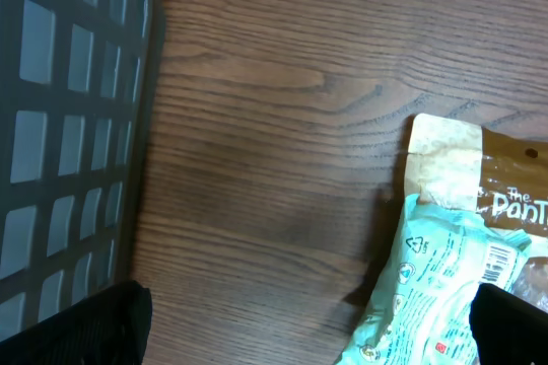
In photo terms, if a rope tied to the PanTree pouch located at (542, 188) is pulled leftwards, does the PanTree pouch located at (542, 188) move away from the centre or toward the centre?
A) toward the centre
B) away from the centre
A)
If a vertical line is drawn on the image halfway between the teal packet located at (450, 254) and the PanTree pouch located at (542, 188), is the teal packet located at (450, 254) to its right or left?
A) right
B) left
B)
